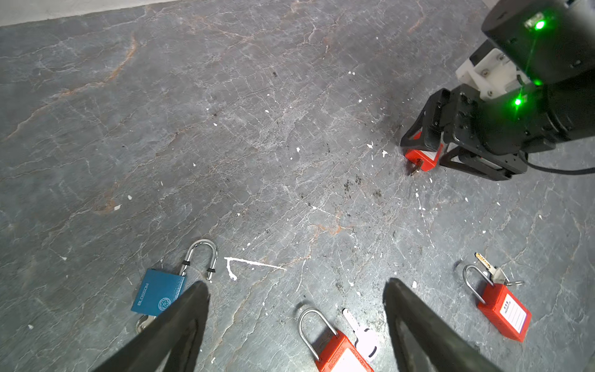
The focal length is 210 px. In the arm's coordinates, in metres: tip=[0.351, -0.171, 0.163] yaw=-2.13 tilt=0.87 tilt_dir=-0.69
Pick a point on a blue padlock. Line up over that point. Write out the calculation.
Blue padlock: at (159, 291)
Spot straight below the gripper: (272, 280)
Gap right in the picture ≈ -0.108 m
Gap up in the picture ≈ -0.006 m
Picture right, in the arm's axes = (cos(yaw), sin(yaw)) = (cos(-2.13), sin(-2.13)) = (-0.531, -0.848)
Picture up, in the arm's axes = (-sin(yaw), cos(yaw)) = (0.848, -0.531)
Move = gap right · picture right + gap up · picture up = -0.108 · (-0.531, -0.848) + (-0.006) · (0.848, -0.531) = (0.052, 0.095) m
Target = tip + move = (0.351, -0.171) + (0.052, 0.095) = (0.403, -0.076) m
Length of the move = √(0.052² + 0.095²) = 0.108 m
Lined up already (within 0.02 m)? 0.108 ≥ 0.02, so no
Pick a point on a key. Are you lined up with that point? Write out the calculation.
Key: at (416, 168)
Spot straight below the gripper: (272, 280)
Gap right in the picture ≈ 0.209 m
Gap up in the picture ≈ 0.141 m
Picture right, in the arm's axes = (cos(yaw), sin(yaw)) = (cos(-2.13), sin(-2.13)) = (-0.531, -0.848)
Picture up, in the arm's axes = (-sin(yaw), cos(yaw)) = (0.848, -0.531)
Move = gap right · picture right + gap up · picture up = 0.209 · (-0.531, -0.848) + 0.141 · (0.848, -0.531) = (0.009, -0.252) m
Target = tip + move = (0.351, -0.171) + (0.009, -0.252) = (0.360, -0.423) m
Length of the move = √(0.009² + (-0.252)²) = 0.252 m
Lined up (within 0.02 m)? 0.252 ≥ 0.02, so no
